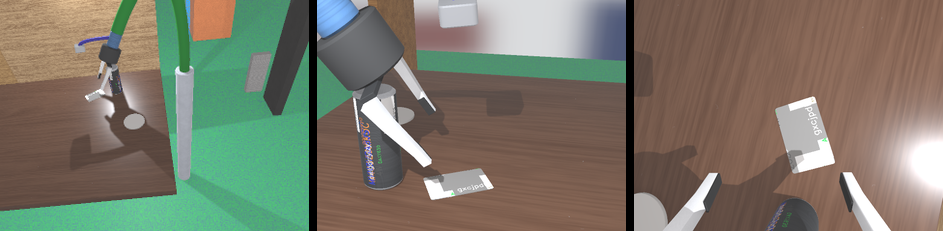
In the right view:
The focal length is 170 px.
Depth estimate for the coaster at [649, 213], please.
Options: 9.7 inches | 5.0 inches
9.7 inches
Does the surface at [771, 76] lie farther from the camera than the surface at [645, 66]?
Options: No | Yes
No
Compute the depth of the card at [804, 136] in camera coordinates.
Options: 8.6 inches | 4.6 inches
8.6 inches
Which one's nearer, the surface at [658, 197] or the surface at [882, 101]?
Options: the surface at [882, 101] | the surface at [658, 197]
the surface at [882, 101]
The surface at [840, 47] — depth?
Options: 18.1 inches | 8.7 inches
8.7 inches
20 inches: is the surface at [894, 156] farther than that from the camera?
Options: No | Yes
No
